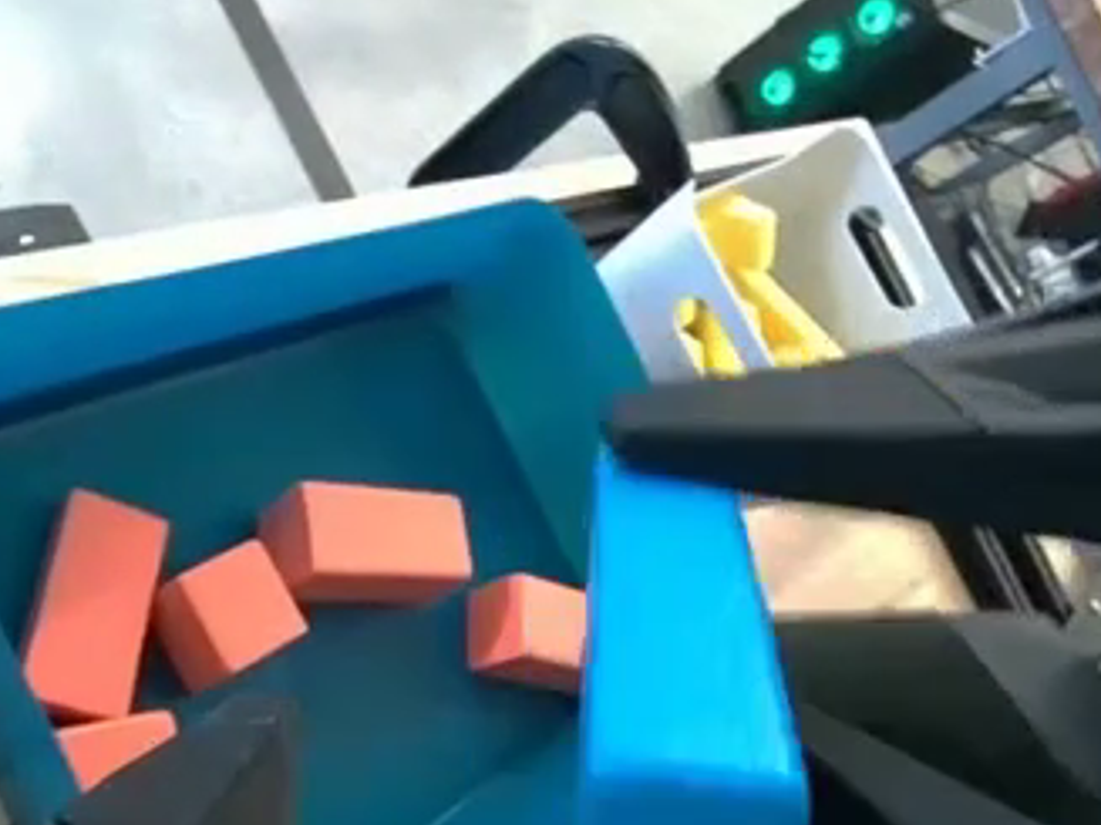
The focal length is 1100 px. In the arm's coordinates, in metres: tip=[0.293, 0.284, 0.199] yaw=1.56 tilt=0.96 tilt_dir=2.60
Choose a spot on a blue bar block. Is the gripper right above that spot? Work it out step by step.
Blue bar block: at (678, 742)
Where the gripper would land: (532, 742)
Offset right in the image: about -0.009 m (measured in the arm's xy plane; from this camera angle, the point appears right of the landing spot)
Offset up in the image: about -0.007 m
Image right, in the arm's axes = (cos(yaw), sin(yaw)) = (cos(1.56), sin(1.56)) = (0.011, 1.000)
Image up, in the arm's axes = (-sin(yaw), cos(yaw)) = (-1.000, 0.011)
Move = offset right * image right + offset up * image up = -0.009 * (0.011, 1.000) + (-0.007) * (-1.000, 0.011) = (0.007, -0.009) m
New position = tip + move = (0.293, 0.284) + (0.007, -0.009) = (0.300, 0.275) m
Distance to move = sqrt(0.007^2 + (-0.009)^2) = 0.011 m
Lined up (within 0.02 m)? 0.011 < 0.02, so yes
